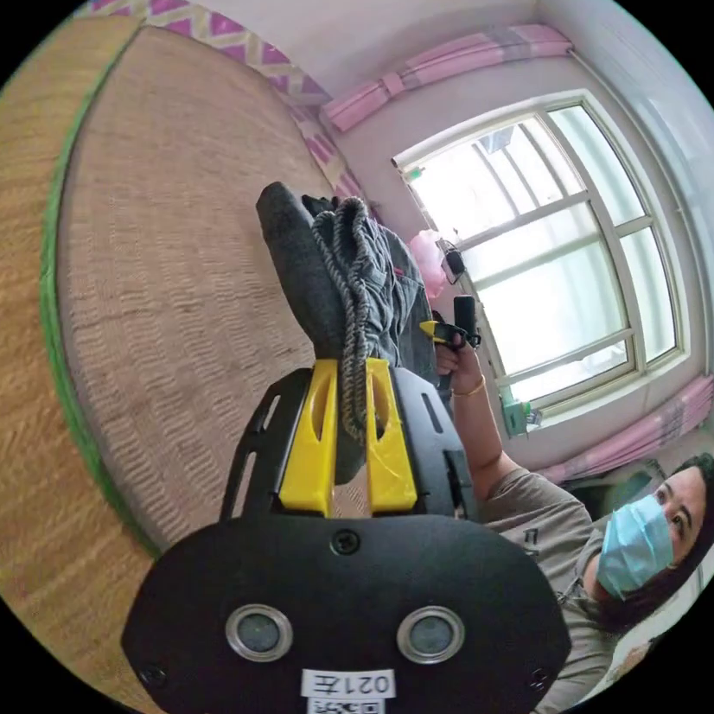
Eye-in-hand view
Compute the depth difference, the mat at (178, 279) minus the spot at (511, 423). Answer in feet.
-6.7 ft

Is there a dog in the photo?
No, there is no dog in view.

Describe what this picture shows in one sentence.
A gripper with yellow jaws has dark grey cloth with a cord between them, above a woven mat, while a person in a face mask sits or stands near a window with pink curtains.

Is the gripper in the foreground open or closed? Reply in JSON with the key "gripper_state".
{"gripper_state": "partly open"}

